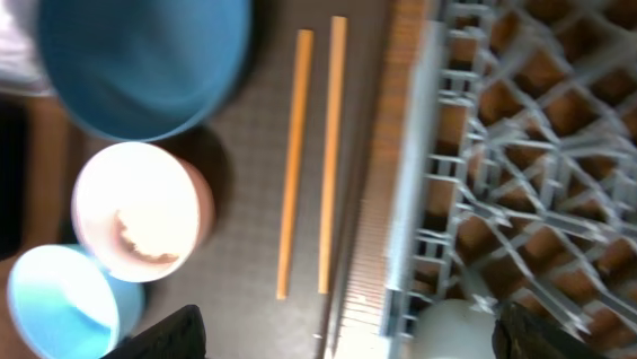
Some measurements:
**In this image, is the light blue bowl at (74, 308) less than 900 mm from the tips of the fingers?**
yep

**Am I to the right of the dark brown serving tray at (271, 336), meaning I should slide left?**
yep

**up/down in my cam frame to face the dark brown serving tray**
down

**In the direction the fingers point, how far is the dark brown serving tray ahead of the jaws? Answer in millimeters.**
roughly 188 mm

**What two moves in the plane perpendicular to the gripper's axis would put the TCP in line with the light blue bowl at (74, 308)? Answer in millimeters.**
left by 280 mm, down by 186 mm

